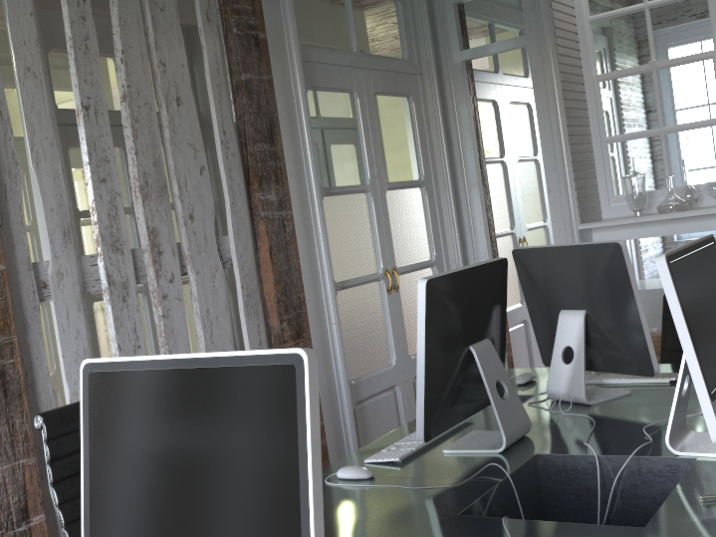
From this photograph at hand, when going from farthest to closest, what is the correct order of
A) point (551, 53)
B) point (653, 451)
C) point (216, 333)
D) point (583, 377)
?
point (551, 53)
point (216, 333)
point (583, 377)
point (653, 451)

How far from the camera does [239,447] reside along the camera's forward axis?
1286 millimetres

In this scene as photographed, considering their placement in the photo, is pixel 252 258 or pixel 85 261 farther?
pixel 252 258

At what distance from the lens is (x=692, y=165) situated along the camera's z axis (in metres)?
4.34

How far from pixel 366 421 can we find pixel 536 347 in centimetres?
187

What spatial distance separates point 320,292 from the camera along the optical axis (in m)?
3.62

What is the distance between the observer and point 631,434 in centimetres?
226

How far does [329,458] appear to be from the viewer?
11.7 ft

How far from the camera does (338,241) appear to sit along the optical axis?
386 cm

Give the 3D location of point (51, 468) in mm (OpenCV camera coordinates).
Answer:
(-743, 485, 2186)

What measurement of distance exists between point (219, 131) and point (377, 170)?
105 cm

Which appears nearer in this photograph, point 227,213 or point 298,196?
point 227,213

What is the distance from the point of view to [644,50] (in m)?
4.40

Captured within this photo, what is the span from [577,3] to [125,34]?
2559 mm

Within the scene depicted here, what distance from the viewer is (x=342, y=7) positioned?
4047 millimetres

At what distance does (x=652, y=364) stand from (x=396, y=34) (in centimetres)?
248

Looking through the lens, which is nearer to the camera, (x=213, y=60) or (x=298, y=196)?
(x=213, y=60)

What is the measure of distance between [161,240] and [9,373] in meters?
0.73

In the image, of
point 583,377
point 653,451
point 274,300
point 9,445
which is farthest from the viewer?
point 274,300

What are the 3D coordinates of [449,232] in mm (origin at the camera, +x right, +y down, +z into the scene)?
(479, -188, 4588)

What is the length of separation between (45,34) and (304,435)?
3884 mm

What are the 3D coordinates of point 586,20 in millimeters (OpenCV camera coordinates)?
(1193, -1298, 4541)

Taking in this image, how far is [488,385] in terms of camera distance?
2.30m
